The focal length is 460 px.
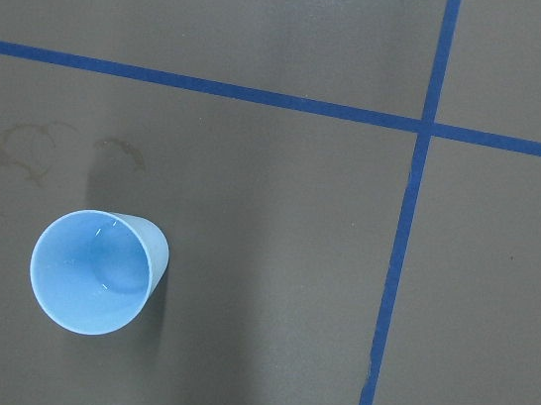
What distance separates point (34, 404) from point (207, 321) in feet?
0.53

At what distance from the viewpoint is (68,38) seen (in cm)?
35.2

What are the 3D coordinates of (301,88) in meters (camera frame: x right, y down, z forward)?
(0.024, -0.087, 0.349)

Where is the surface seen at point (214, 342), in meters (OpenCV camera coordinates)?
(-0.044, 0.110, 0.361)

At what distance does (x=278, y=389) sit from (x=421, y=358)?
11.3 centimetres

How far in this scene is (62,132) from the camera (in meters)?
0.36

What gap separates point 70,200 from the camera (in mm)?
358

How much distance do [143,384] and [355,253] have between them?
0.20m

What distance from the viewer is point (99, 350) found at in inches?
14.33

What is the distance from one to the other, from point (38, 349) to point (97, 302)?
9.3cm

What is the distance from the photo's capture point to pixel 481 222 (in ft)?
1.15

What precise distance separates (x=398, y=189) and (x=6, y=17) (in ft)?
1.10

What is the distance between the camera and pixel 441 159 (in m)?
0.35

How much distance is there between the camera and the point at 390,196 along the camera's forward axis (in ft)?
1.15

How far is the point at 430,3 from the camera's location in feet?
1.13

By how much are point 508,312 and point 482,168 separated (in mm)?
111

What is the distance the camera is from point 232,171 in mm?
353

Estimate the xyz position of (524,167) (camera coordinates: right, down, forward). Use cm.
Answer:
(19.0, -2.6, 34.8)
